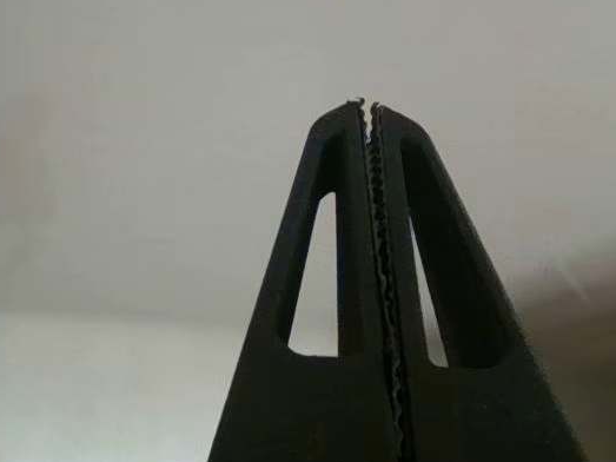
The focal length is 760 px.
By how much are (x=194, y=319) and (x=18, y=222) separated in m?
0.298

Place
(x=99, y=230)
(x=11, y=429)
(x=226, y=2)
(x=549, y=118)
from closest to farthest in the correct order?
1. (x=226, y=2)
2. (x=549, y=118)
3. (x=99, y=230)
4. (x=11, y=429)

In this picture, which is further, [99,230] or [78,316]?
[78,316]

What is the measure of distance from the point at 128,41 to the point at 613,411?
2.696 ft

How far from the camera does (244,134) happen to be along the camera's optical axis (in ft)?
1.552

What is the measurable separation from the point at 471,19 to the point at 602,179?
0.228m

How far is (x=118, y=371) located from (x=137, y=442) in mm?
81

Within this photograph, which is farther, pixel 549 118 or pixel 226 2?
pixel 549 118

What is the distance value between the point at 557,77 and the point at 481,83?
40 mm

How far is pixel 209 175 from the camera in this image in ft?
1.722

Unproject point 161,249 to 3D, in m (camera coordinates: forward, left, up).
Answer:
(0.661, 0.128, -0.015)

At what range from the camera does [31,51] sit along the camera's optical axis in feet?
1.263

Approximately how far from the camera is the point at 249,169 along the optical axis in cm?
51.8

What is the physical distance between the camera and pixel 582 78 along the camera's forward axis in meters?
0.405

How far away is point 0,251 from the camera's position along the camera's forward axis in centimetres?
66.7

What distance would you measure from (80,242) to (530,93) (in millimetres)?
403

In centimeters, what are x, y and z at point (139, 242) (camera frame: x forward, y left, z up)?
(64.9, 14.5, -0.9)

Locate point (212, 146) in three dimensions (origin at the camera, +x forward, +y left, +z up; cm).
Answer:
(48.7, 6.2, 5.5)

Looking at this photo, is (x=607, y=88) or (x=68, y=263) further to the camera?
(x=68, y=263)

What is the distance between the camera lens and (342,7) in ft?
1.144

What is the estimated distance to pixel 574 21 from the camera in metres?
0.355

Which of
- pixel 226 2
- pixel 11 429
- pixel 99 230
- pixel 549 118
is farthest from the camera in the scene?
pixel 11 429

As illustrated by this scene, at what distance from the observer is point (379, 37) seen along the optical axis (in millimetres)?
372
